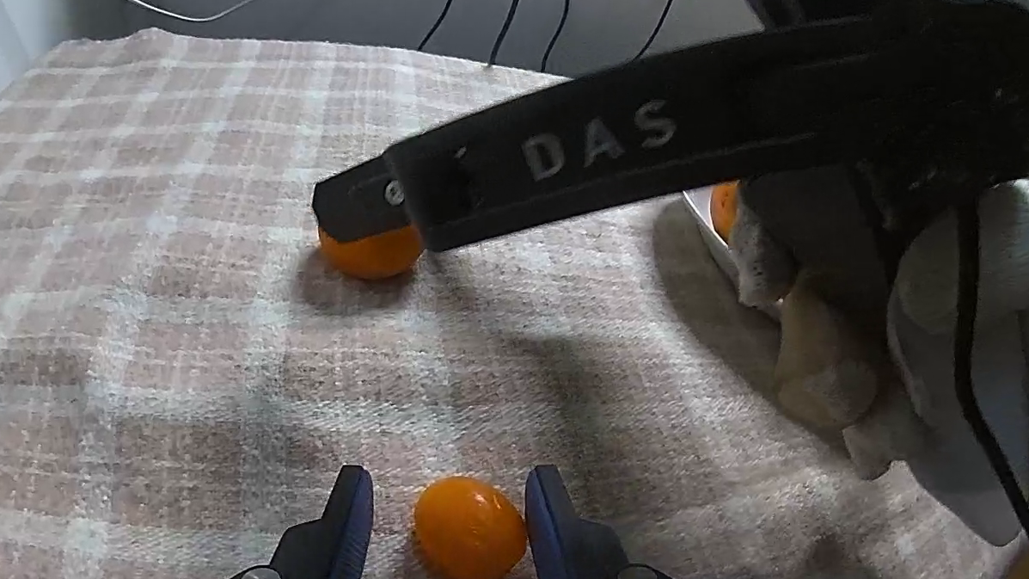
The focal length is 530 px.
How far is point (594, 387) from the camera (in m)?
0.170
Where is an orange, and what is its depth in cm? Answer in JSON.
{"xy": [471, 535], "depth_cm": 11.4}
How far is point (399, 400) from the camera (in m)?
0.152
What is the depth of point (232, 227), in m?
0.183
